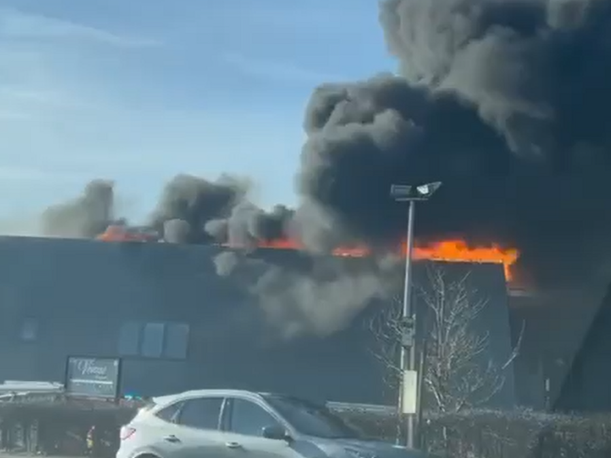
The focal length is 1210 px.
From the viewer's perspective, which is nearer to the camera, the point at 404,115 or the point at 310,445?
the point at 310,445

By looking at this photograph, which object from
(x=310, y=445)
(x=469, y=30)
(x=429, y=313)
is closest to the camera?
(x=310, y=445)

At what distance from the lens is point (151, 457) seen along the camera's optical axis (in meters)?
11.6

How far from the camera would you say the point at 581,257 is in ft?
108

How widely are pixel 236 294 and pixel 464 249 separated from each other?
639 centimetres

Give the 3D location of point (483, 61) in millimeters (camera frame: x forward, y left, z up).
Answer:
(32401, -4791, 4493)

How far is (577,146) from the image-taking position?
3247cm

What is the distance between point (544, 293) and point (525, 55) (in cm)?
646

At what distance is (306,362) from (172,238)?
26.5 feet

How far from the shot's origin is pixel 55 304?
33.4 meters

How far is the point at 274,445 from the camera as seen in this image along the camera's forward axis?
429 inches

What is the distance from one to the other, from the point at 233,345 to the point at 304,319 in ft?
6.91

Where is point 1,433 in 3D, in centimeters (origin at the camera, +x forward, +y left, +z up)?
(2128, 534, -360)

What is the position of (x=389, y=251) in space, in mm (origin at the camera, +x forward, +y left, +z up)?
(31312, -2170, -576)

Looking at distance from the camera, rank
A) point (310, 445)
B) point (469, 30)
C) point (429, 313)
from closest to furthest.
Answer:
point (310, 445) < point (429, 313) < point (469, 30)

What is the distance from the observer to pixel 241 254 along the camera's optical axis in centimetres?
3389

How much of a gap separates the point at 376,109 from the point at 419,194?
14.6 m

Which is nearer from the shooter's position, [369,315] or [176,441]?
[176,441]

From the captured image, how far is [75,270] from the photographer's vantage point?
3405cm

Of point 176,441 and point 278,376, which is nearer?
point 176,441

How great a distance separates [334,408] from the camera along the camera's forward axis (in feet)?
81.5

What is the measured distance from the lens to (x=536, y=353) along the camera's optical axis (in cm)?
3155

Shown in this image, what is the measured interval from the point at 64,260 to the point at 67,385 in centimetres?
743
